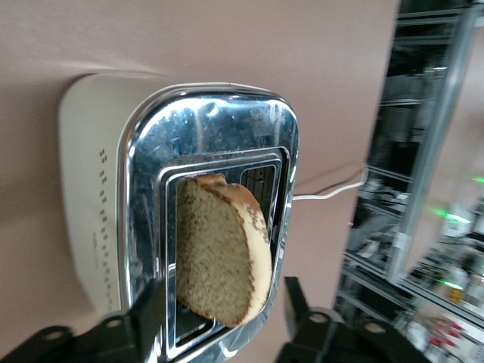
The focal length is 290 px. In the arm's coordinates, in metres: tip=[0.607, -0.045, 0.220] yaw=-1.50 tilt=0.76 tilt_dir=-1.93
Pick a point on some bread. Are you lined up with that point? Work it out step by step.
Bread: pixel (224, 268)
Going straight down, the gripper lands at: (180, 250)
Error right in the picture ≈ 0.012 m
Error up in the picture ≈ -0.001 m
Picture right, in the arm's axes = (cos(yaw), sin(yaw)) = (cos(-1.50), sin(-1.50)) = (0.071, -0.997)
Picture up, in the arm's axes = (-sin(yaw), cos(yaw)) = (0.997, 0.071)
Move = error right · picture right + error up · picture up = 0.012 · (0.071, -0.997) + (-0.001) · (0.997, 0.071) = (0.000, -0.012) m
Goal = tip + move = (0.607, -0.045) + (0.000, -0.012) = (0.607, -0.057) m
Distance to move = √(0.000² + (-0.012)²) = 0.012 m
Lined up (within 0.02 m)? 0.012 < 0.02, so yes
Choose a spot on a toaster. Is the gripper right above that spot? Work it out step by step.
Toaster: pixel (138, 132)
Going straight down, the gripper lands at: (180, 250)
Error right in the picture ≈ -0.017 m
Error up in the picture ≈ 0.084 m
Picture right, in the arm's axes = (cos(yaw), sin(yaw)) = (cos(-1.50), sin(-1.50)) = (0.071, -0.997)
Picture up, in the arm's axes = (-sin(yaw), cos(yaw)) = (0.997, 0.071)
Move = error right · picture right + error up · picture up = -0.017 · (0.071, -0.997) + 0.084 · (0.997, 0.071) = (0.083, 0.023) m
Goal = tip + move = (0.607, -0.045) + (0.083, 0.023) = (0.690, -0.022) m
Distance to move = √(0.083² + 0.023²) = 0.086 m
Lined up (within 0.02 m)? 0.086 ≥ 0.02, so no
